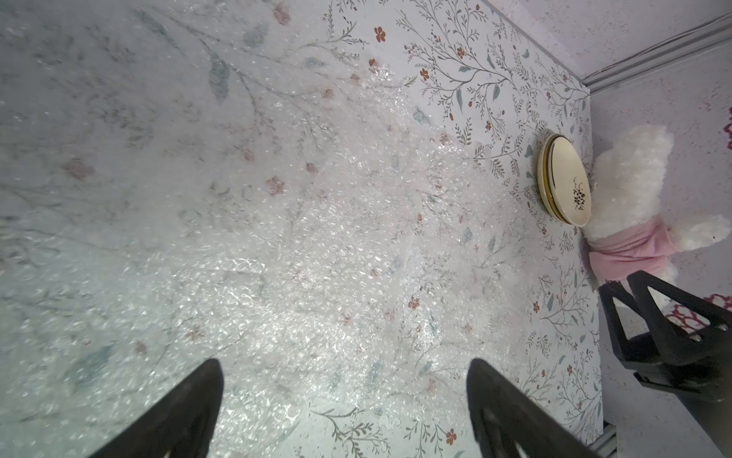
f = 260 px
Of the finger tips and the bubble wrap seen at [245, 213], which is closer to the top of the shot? The bubble wrap seen at [245, 213] is closer to the top edge than the finger tips.
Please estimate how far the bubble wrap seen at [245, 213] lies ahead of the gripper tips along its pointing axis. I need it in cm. The bubble wrap seen at [245, 213]: 13cm.
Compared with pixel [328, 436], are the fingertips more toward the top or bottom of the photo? The fingertips are nearer the top of the photo than pixel [328, 436].
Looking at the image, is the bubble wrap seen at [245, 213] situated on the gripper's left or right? Left, that's it.
